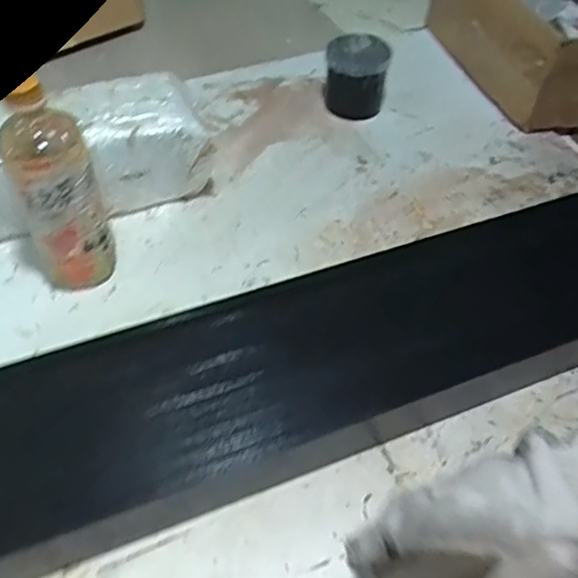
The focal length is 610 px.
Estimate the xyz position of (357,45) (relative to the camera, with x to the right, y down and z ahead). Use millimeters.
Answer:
(89, -315, 791)

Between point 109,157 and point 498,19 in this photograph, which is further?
point 498,19

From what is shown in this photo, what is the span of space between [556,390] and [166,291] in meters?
0.374

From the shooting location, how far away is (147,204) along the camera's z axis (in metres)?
0.669

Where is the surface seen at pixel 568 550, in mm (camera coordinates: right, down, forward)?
(136, 127, 297)

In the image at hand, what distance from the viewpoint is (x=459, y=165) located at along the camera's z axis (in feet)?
2.565

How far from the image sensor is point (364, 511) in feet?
1.516

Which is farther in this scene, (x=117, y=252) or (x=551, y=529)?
(x=117, y=252)

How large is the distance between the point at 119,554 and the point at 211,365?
0.488ft

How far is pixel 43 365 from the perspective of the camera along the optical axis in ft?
1.736

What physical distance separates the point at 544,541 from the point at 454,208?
0.448m

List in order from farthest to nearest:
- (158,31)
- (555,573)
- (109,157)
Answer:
(158,31) → (109,157) → (555,573)

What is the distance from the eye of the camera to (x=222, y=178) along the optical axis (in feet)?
2.372

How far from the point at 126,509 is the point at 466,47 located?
77.4 centimetres

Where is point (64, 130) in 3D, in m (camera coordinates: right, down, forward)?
(-0.185, -0.131, 0.505)

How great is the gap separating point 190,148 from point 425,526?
446mm

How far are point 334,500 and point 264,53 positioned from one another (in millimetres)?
724

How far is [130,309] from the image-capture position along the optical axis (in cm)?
58.6

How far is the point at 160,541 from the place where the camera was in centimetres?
44.4

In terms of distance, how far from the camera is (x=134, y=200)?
660mm

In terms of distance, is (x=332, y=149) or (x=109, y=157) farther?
(x=332, y=149)

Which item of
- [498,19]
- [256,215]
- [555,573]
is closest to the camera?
[555,573]

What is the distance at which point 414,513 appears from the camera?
0.340 m
